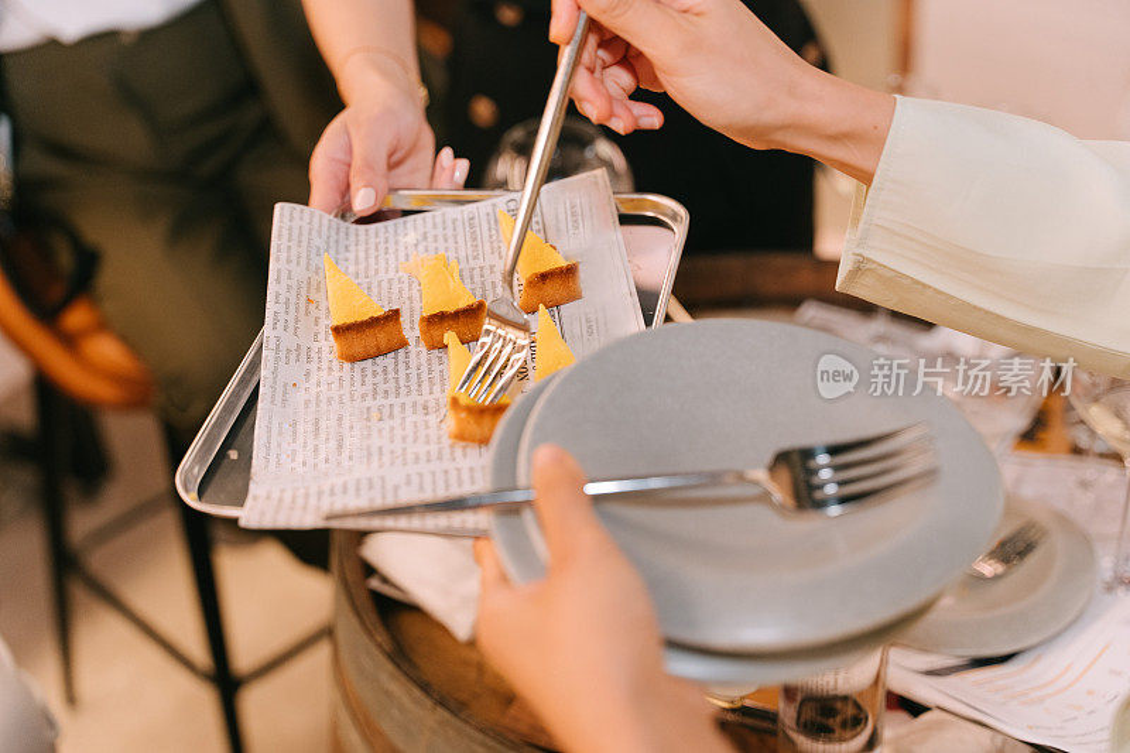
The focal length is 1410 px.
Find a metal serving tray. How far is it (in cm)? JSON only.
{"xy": [235, 407], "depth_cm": 60.6}
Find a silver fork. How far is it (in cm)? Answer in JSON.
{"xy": [781, 478], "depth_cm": 48.4}
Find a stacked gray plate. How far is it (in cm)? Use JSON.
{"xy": [746, 544], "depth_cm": 47.4}
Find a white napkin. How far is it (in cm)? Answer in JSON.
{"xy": [430, 575], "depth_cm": 69.3}
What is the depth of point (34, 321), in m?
0.92
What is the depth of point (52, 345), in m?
0.93
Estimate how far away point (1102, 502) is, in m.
0.74
